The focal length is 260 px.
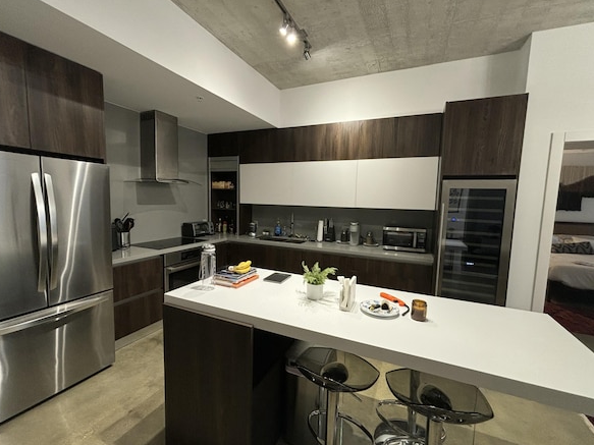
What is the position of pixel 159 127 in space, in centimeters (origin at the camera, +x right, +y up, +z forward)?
(-160, 110, 308)

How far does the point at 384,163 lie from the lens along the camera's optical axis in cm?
306

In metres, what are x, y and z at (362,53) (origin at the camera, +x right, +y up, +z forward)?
(0.66, 1.71, 2.71)

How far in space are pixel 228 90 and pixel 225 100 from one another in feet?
0.38

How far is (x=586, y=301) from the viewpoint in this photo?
357 cm

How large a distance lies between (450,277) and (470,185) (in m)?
0.90

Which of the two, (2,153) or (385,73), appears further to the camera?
(385,73)

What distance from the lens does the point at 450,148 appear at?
2.49 meters

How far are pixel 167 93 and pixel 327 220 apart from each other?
238cm

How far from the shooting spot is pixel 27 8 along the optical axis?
1.36 metres

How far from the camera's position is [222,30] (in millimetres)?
2335

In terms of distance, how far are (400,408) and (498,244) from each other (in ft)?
5.48

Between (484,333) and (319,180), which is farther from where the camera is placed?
(319,180)

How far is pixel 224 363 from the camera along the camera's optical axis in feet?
4.30

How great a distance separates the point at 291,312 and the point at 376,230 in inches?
96.9

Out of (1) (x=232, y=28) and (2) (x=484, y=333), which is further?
(1) (x=232, y=28)

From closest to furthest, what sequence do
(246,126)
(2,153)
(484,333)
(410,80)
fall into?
(484,333) < (2,153) < (410,80) < (246,126)

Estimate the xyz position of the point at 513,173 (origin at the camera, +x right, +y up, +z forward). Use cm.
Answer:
(189, 43, 234)

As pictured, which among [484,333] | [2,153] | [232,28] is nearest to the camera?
[484,333]

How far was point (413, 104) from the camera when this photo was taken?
10.1 feet

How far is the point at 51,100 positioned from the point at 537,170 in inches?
154

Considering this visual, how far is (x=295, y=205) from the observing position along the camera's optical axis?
3.60 m

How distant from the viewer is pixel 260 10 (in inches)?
81.8
